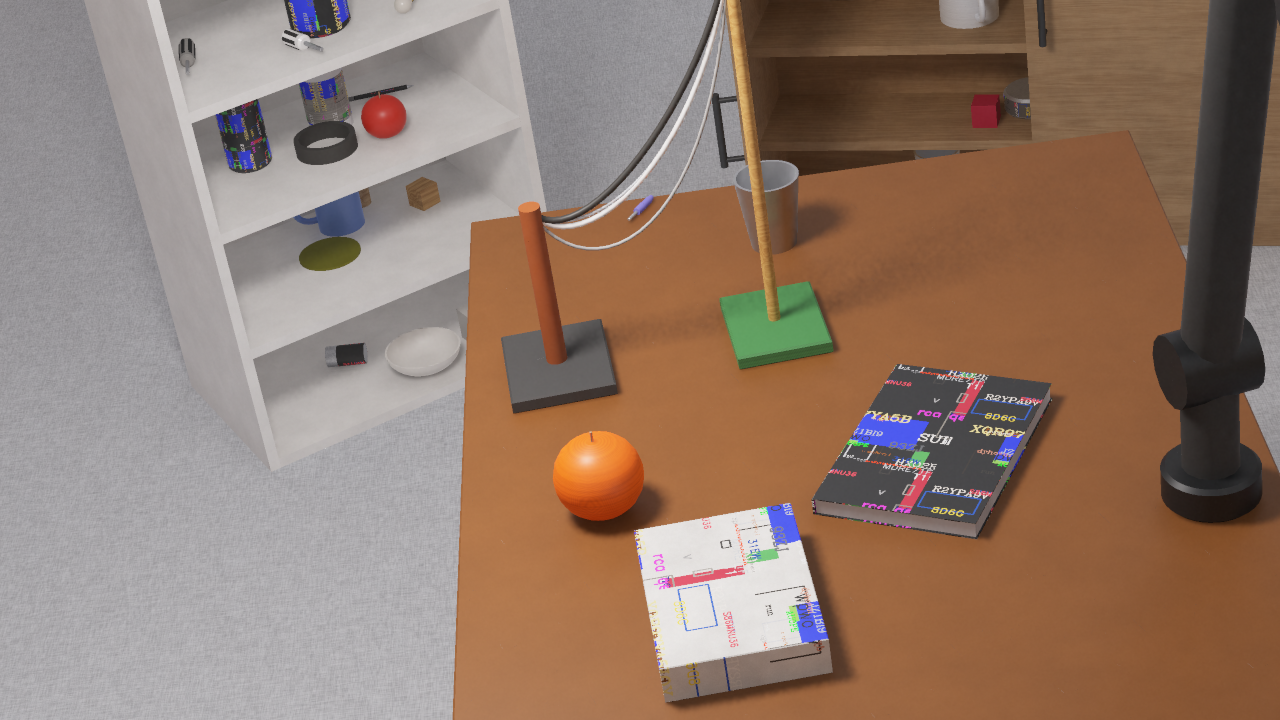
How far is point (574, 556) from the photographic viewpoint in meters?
2.258

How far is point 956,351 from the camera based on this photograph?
2.451m

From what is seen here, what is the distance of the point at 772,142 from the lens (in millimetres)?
4063

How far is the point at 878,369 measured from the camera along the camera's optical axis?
96.19 inches

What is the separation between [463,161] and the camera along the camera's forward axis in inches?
159.23

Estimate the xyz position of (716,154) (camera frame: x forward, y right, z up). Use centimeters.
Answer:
(444.4, 13.3, 35.8)

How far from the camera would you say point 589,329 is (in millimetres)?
2549

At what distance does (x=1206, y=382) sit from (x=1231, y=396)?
3.9cm

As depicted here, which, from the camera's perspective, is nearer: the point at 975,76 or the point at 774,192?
the point at 774,192

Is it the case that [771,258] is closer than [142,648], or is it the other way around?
[771,258]

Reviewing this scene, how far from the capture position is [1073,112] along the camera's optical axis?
389.0 centimetres

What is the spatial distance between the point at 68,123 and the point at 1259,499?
10.628ft

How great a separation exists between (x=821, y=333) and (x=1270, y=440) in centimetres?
125.1

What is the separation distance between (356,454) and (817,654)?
1.832 meters

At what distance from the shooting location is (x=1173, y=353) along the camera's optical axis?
210.5 cm

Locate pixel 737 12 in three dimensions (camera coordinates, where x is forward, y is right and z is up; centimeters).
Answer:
(233.6, 8.9, 31.9)

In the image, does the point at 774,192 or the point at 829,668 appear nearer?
the point at 829,668
